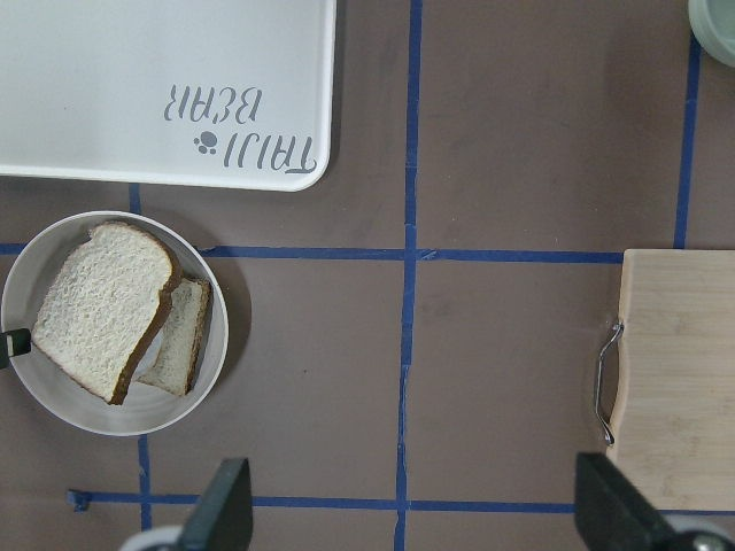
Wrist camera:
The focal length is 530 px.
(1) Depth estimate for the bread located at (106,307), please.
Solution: From the viewpoint of this photo, the bread located at (106,307) is 44.7 cm away.
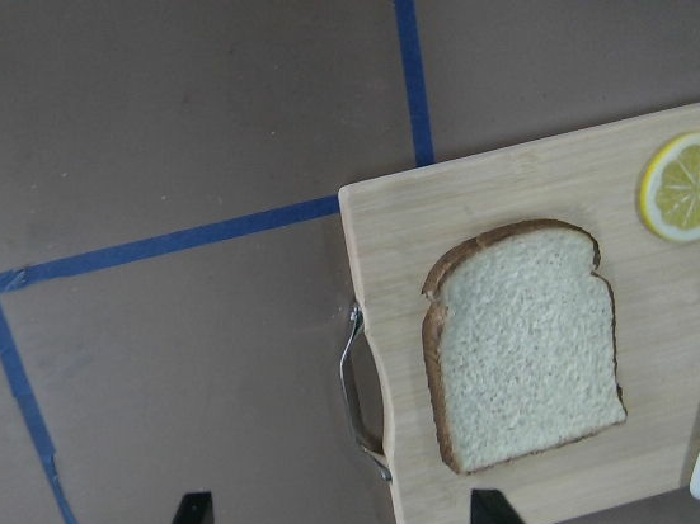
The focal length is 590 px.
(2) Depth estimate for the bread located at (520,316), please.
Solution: From the viewpoint of this photo, the bread located at (520,316) is 31.6 cm away.
